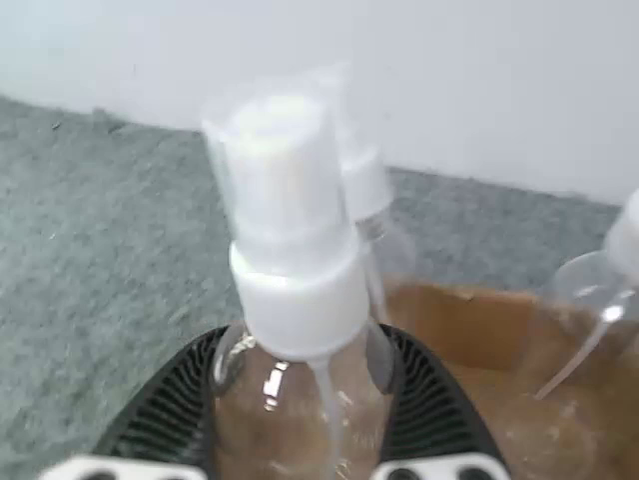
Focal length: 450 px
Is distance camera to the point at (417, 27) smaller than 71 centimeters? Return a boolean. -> true
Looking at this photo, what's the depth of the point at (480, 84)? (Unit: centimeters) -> roughly 32 centimeters
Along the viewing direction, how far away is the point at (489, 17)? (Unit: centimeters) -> roughly 29 centimeters
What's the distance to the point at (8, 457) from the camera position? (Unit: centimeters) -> roughly 20 centimeters
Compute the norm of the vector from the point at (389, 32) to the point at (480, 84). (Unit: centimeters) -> roughly 7 centimeters
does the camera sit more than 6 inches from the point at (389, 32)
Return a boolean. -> true
